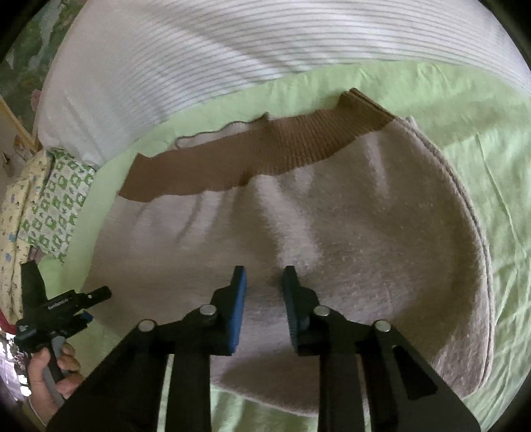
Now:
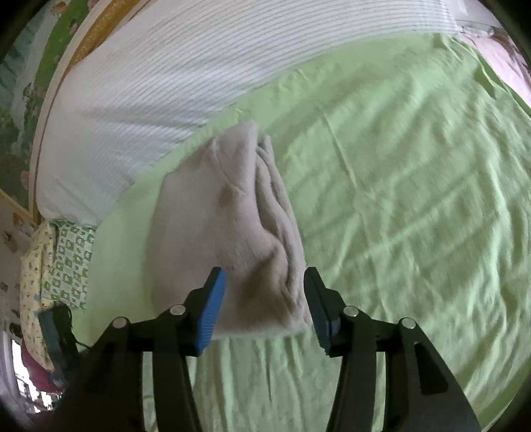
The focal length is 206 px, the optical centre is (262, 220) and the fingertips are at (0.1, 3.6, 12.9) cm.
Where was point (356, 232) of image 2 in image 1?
[512, 288]
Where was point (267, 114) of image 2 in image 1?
[402, 94]
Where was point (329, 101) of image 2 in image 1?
[472, 118]
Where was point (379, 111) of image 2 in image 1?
[516, 158]
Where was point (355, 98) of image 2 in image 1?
[500, 132]
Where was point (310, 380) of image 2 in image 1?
out of view
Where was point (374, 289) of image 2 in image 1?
[508, 351]
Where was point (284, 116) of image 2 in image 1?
[423, 108]
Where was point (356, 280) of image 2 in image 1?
[502, 341]
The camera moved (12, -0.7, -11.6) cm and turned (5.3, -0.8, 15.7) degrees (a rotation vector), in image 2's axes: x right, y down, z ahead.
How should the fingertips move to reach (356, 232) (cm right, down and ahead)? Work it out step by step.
Match in image 1: (512, 288)
Lens distortion: too large to triangulate
Estimated depth ~ 16.3 cm
Right of the camera ~ 8.0 cm
Down from the camera ~ 1.0 cm
From the fingertips = (right, down, depth) - fingertips = (8.0, 1.0, 16.3) - (0.1, 3.6, 12.9) = (7.9, -2.6, 3.4) cm
Between the fingers? no
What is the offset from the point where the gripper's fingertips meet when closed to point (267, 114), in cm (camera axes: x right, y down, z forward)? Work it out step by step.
Match in image 1: (402, 94)
Lens distortion: too large to triangulate
Estimated depth ~ 30.1 cm
Right of the camera ~ 0.7 cm
Down from the camera ~ -17.1 cm
From the fingertips = (right, down, depth) - fingertips = (0.7, -17.1, 30.1) - (0.1, 3.6, 12.9) = (0.6, -20.7, 17.2) cm
Between the fingers? no
